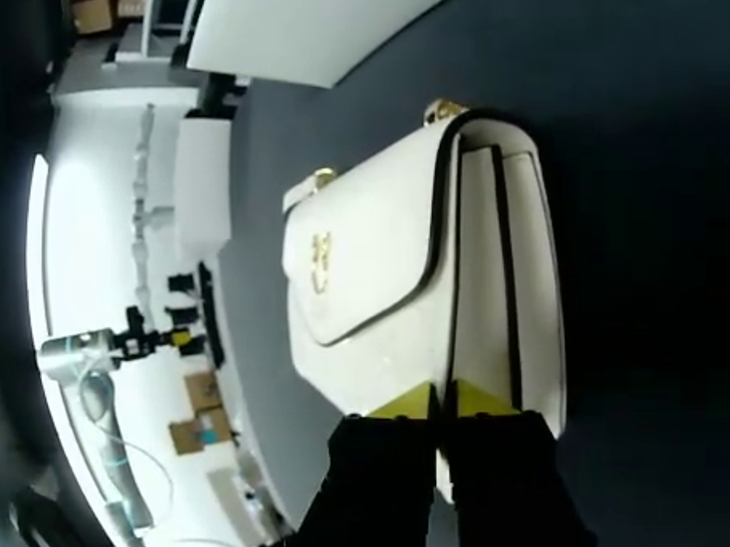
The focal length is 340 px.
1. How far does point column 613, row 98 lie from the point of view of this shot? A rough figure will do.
roughly 99 millimeters
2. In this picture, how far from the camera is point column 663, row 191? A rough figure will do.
roughly 88 millimeters
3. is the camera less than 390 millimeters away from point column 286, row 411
no
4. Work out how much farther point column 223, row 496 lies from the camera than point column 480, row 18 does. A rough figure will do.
roughly 2619 millimeters
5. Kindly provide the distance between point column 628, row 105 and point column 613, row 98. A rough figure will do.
roughly 7 millimeters
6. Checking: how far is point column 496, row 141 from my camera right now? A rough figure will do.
roughly 122 millimeters
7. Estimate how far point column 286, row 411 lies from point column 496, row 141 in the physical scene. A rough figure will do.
roughly 554 millimeters
